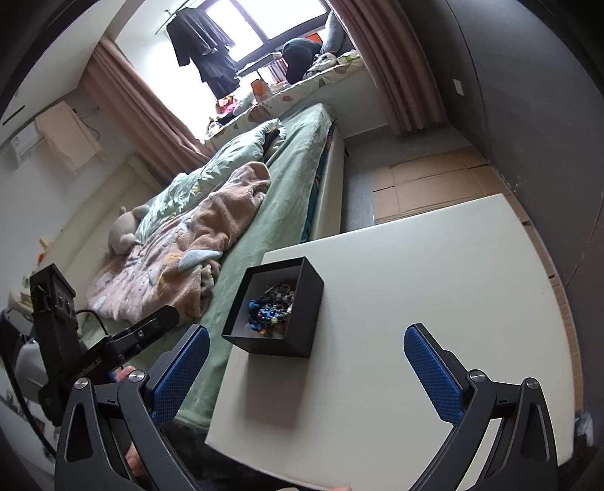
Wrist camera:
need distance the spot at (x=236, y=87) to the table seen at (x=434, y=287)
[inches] 101.7
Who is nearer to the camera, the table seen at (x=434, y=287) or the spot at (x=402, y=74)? table seen at (x=434, y=287)
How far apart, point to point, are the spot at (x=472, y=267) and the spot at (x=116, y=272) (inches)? 69.4
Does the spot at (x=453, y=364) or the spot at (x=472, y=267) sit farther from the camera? spot at (x=472, y=267)
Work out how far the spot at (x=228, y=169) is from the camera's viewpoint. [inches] 33.2
